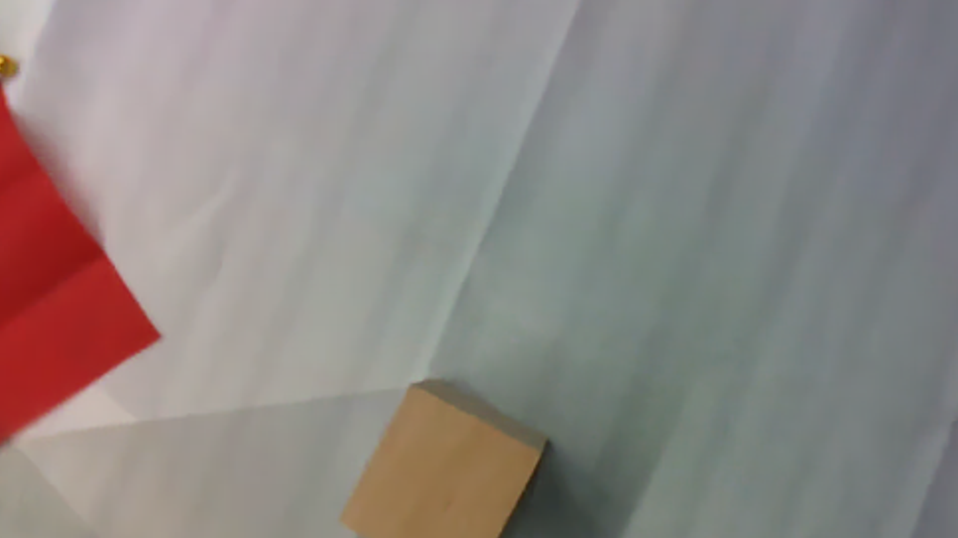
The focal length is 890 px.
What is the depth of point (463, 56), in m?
0.402
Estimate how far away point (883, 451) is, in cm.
39.5
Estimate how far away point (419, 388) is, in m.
0.345
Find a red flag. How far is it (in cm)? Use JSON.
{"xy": [24, 320], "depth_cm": 40.4}
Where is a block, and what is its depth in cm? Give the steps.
Location: (447, 473)
Endpoints: (379, 445), (511, 515)
Span in pixels = √((511 − 379)² + (515 − 445)²) = 149 px
True span ≈ 5.7 cm
Depth = focal length × true span ÷ span in pixels = 890 × 5.7 ÷ 149 = 34.0 cm
